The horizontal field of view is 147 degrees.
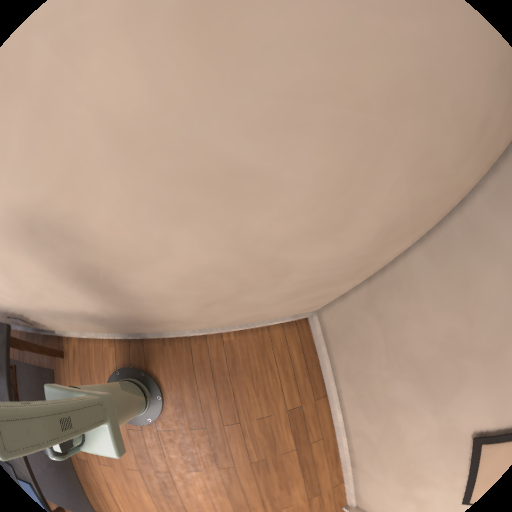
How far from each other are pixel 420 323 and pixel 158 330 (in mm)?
1596

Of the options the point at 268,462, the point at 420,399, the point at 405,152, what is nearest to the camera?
the point at 405,152

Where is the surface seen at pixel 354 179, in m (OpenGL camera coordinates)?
(0.197, 0.153, -0.344)

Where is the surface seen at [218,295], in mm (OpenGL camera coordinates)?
(-149, -156, -769)

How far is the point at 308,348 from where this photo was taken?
156.5 centimetres

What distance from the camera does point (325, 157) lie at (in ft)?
0.950

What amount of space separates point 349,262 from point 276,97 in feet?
2.318

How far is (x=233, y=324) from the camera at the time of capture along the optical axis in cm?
141.1

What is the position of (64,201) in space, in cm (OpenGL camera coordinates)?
(-33.5, 9.5, -22.3)

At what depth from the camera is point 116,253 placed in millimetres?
391

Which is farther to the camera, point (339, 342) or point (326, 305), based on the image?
point (326, 305)

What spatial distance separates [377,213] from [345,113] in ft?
1.109

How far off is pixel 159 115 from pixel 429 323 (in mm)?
1167

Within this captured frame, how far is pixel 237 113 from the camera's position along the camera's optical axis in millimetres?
204

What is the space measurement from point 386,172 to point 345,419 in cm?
181.6

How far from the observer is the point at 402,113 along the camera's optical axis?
0.207m

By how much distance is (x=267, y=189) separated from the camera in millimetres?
336

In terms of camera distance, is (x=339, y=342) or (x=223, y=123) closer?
(x=223, y=123)

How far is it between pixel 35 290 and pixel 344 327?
1791 millimetres

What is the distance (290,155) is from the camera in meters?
0.278

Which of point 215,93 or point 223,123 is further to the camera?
point 223,123

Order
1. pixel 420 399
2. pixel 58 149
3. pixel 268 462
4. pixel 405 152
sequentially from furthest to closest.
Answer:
pixel 268 462 → pixel 420 399 → pixel 405 152 → pixel 58 149

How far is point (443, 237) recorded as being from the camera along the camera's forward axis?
0.593 meters
